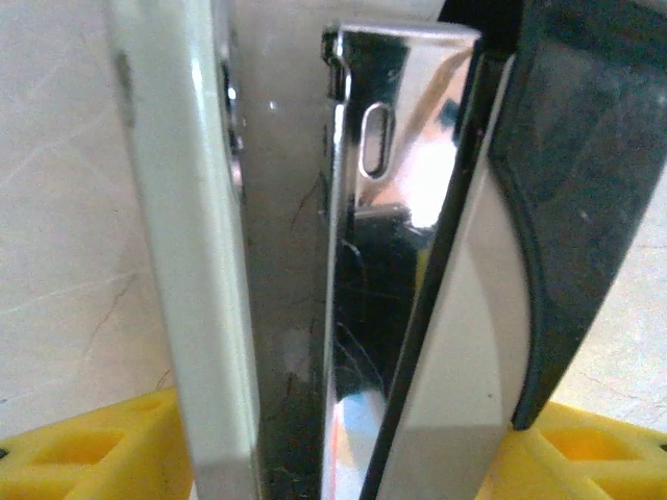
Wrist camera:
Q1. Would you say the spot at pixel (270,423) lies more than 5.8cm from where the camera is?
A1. Yes.

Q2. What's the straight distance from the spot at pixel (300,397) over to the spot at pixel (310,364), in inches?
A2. Around 0.3in.

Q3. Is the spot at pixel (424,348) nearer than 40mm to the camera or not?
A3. No.

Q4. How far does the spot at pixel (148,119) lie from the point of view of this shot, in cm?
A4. 3.8cm, roughly.

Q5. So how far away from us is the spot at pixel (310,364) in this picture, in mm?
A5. Estimated at 89mm.

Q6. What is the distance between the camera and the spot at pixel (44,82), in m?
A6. Its depth is about 0.064m.

